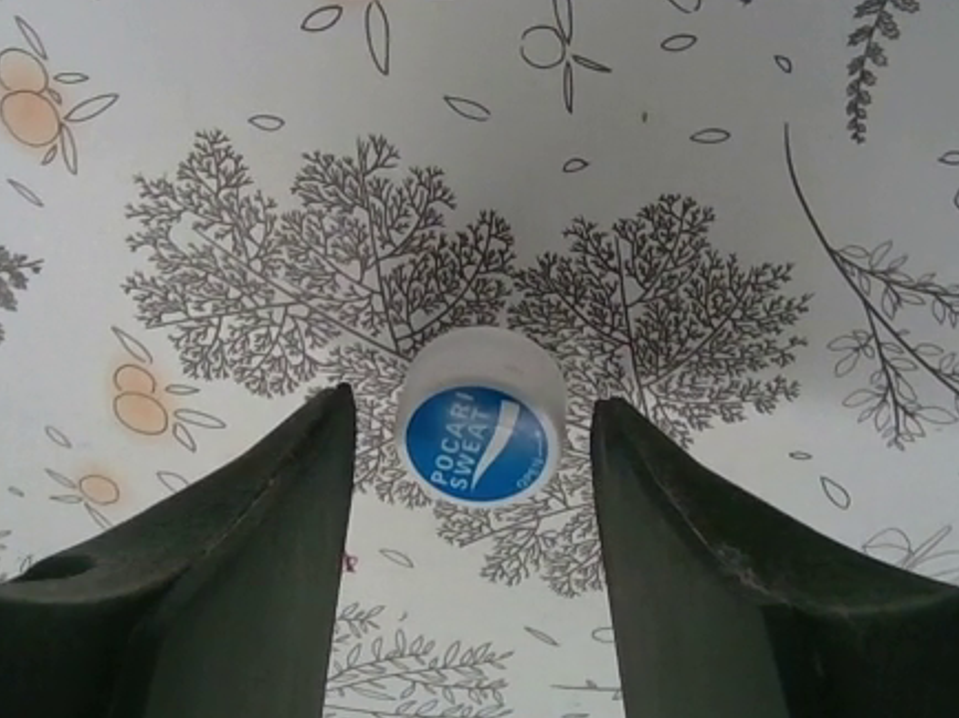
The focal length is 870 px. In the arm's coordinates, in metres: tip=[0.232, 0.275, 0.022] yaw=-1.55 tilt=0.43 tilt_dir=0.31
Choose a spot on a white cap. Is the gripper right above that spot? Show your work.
White cap: pixel (482, 438)
Spot straight below the gripper: (471, 410)
Error right in the picture ≈ 0.004 m
Error up in the picture ≈ 0.005 m (as if seen from straight overhead; perspective puts the point's pixel below the landing spot)
Picture right, in the arm's axes = (cos(yaw), sin(yaw)) = (cos(-1.55), sin(-1.55)) = (0.021, -1.000)
Picture up, in the arm's axes = (-sin(yaw), cos(yaw)) = (1.000, 0.021)
Move = error right × picture right + error up × picture up = 0.004 × (0.021, -1.000) + 0.005 × (1.000, 0.021) = (0.005, -0.004) m
Target = tip + move = (0.232, 0.275) + (0.005, -0.004) = (0.237, 0.271) m
Length of the move = √(0.005² + (-0.004)²) = 0.006 m
Lined up (within 0.02 m)? 0.006 < 0.02, so yes
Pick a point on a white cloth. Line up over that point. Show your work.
White cloth: pixel (765, 38)
Spot straight below the gripper: (471, 410)
Error right in the picture ≈ 0.042 m
Error up in the picture ≈ 0.061 m
Picture right, in the arm's axes = (cos(yaw), sin(yaw)) = (cos(-1.55), sin(-1.55)) = (0.021, -1.000)
Picture up, in the arm's axes = (-sin(yaw), cos(yaw)) = (1.000, 0.021)
Move = error right × picture right + error up × picture up = 0.042 × (0.021, -1.000) + 0.061 × (1.000, 0.021) = (0.062, -0.041) m
Target = tip + move = (0.232, 0.275) + (0.062, -0.041) = (0.294, 0.234) m
Length of the move = √(0.062² + (-0.041)²) = 0.074 m
Lined up already (within 0.02 m)? 0.074 ≥ 0.02, so no
